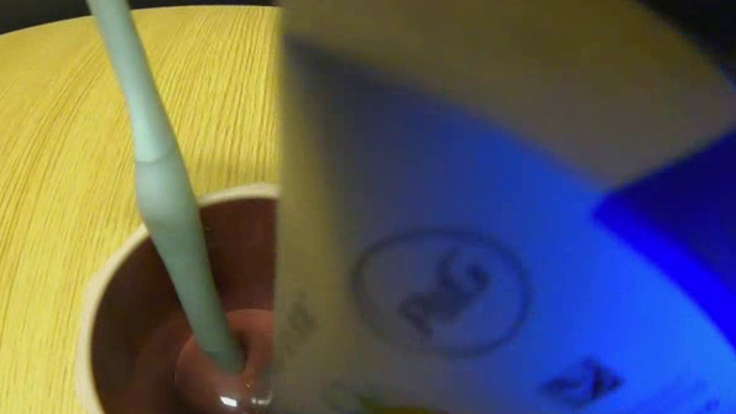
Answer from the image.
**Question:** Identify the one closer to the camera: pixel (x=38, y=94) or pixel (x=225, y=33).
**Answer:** pixel (x=38, y=94)

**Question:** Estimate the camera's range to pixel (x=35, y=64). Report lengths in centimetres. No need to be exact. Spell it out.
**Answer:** thirty centimetres

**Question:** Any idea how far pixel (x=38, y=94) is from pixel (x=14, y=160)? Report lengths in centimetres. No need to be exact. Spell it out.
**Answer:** ten centimetres

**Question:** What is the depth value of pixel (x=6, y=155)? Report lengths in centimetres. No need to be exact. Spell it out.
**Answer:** twenty-three centimetres

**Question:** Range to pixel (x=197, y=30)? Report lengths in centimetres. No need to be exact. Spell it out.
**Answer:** thirty-six centimetres

